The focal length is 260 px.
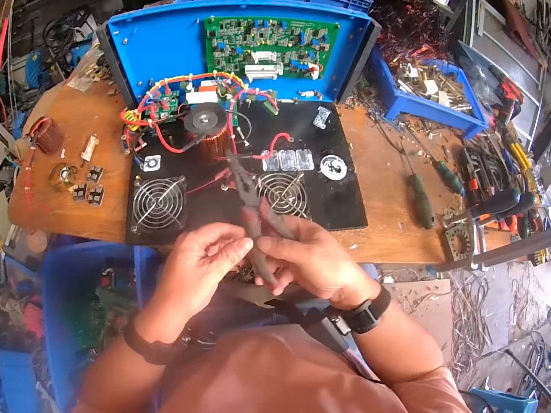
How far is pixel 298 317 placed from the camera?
51.3 centimetres

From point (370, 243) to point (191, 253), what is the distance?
31.3cm

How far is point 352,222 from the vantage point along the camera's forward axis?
0.41 metres

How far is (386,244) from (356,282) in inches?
8.23

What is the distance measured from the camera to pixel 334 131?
467 mm

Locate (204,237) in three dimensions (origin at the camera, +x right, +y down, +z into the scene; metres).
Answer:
(-0.071, 0.031, 0.255)

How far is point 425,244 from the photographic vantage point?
17.39 inches

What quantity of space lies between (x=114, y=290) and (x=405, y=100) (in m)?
1.11

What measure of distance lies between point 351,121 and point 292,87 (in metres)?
0.15

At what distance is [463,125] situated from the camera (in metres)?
0.52

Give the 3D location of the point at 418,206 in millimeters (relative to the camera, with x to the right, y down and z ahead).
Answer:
(286, -3, 461)

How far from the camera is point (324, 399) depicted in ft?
0.70

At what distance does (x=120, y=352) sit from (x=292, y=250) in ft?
0.74

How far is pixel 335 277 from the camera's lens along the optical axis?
0.25 m

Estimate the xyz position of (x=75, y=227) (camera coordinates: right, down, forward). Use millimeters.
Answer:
(-327, 30, 331)

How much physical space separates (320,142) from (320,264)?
0.879 ft

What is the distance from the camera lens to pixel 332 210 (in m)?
0.41

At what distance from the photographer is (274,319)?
50.1 cm
